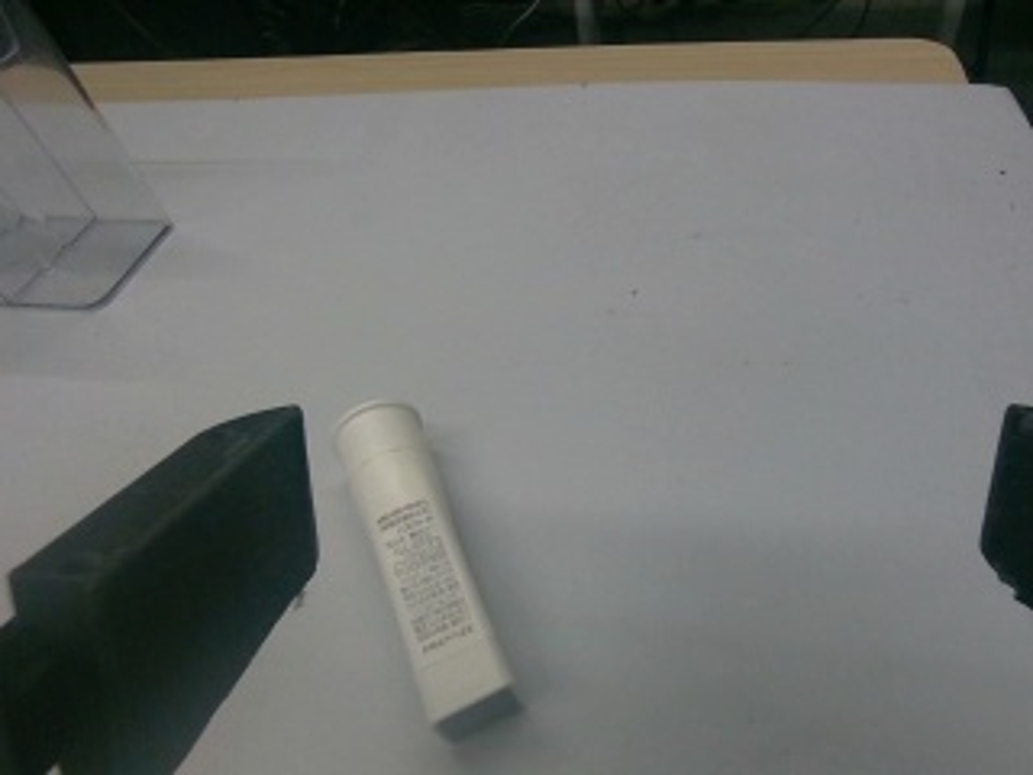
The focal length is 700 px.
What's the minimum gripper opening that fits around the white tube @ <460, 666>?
2 cm
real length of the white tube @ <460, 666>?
9 cm
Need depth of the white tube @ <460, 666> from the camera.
15 cm
